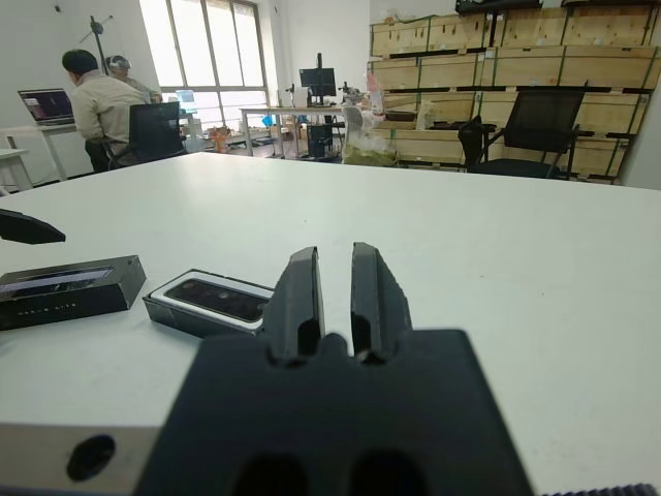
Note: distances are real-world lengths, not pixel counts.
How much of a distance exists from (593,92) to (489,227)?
2901mm

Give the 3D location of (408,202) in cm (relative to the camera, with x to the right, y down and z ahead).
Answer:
(11.0, -10.3, 49.9)

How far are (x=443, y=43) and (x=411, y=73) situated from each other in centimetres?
34.6

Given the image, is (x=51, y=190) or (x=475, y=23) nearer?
(x=51, y=190)

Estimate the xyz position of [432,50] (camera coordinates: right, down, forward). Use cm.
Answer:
(81.7, -193.1, 273.9)

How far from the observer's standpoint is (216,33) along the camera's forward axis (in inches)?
158.75

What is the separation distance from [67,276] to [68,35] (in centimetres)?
385.3

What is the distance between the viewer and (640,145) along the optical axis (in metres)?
2.222

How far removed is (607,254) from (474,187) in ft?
0.908

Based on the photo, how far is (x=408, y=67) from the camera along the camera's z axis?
9.470ft

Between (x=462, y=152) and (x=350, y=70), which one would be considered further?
(x=350, y=70)

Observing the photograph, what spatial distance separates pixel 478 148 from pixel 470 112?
0.715 metres

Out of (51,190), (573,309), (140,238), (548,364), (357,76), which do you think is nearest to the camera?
(548,364)

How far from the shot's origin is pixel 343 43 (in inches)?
151.11

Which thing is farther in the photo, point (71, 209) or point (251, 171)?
point (251, 171)

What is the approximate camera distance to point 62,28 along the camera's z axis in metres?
2.572

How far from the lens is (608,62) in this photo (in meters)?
2.177

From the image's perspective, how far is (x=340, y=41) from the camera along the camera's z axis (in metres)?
3.844

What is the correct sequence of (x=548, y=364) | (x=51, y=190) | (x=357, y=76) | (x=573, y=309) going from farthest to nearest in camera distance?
(x=357, y=76), (x=51, y=190), (x=573, y=309), (x=548, y=364)

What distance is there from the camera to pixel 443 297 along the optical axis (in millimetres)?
267

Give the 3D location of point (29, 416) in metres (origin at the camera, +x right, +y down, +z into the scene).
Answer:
(-0.180, 0.088, 0.169)

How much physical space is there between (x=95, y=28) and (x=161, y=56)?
91.0cm

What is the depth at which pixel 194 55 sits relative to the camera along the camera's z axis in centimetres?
383.3
